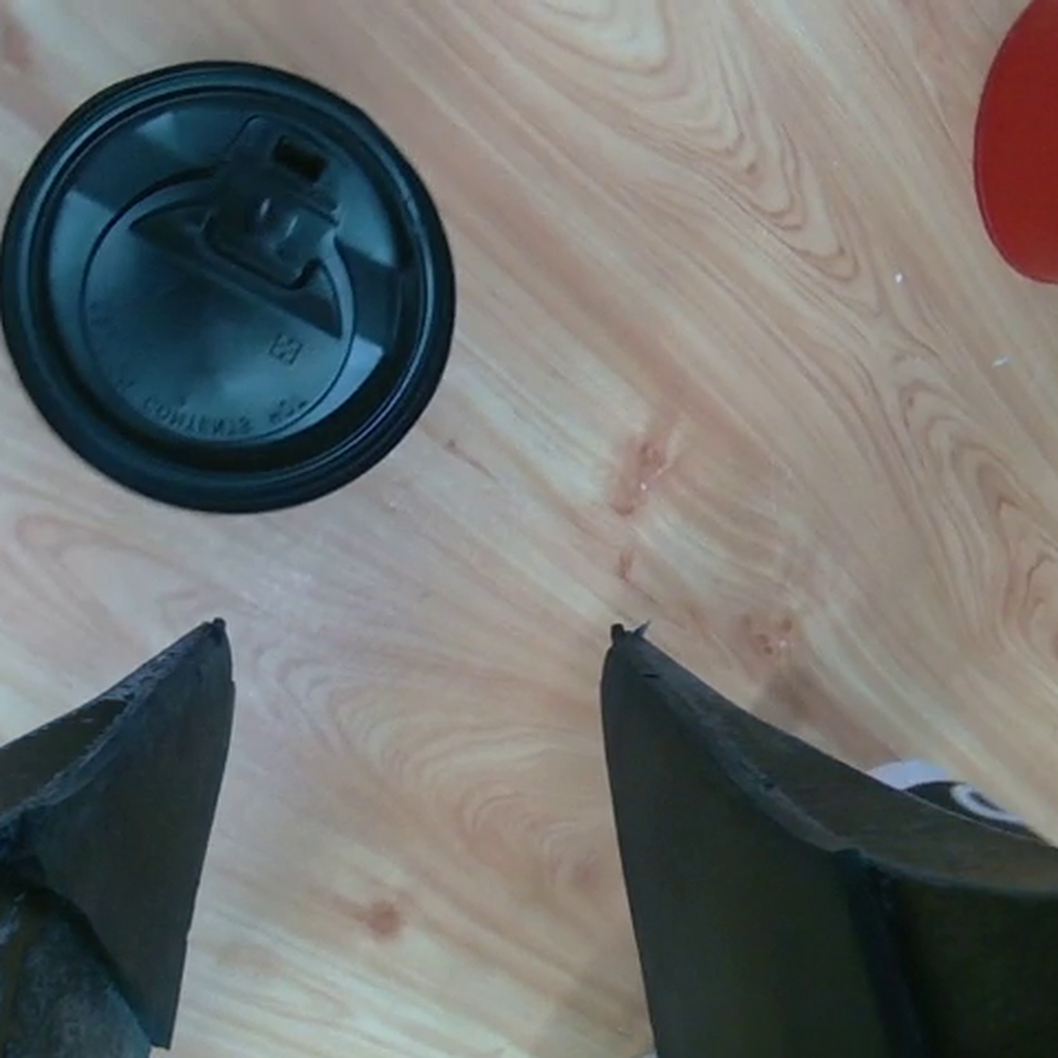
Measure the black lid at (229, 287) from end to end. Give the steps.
True size ≈ 9.4 cm
Endpoints: (1, 287), (452, 287)
Size in the image = 452 − 1 = 451 px
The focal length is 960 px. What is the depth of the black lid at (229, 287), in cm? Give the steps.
Depth = focal length × true size ÷ size in the image = 960 × 9.4 ÷ 451 = 20.0 cm
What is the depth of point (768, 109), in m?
0.292
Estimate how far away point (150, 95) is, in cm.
18.3
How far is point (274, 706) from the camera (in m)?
0.281
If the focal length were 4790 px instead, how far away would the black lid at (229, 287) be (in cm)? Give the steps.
Depth = focal length × true size ÷ size in the image = 4790 × 9.4 ÷ 451 = 99.8 cm
